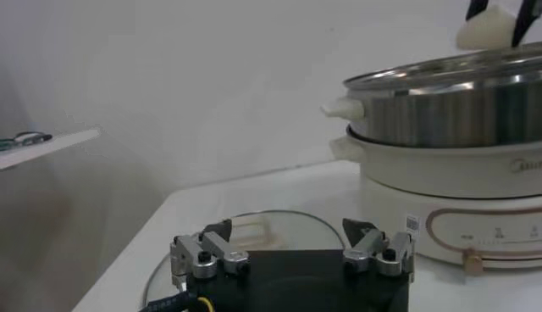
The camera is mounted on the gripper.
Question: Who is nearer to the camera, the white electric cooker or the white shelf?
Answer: The white electric cooker

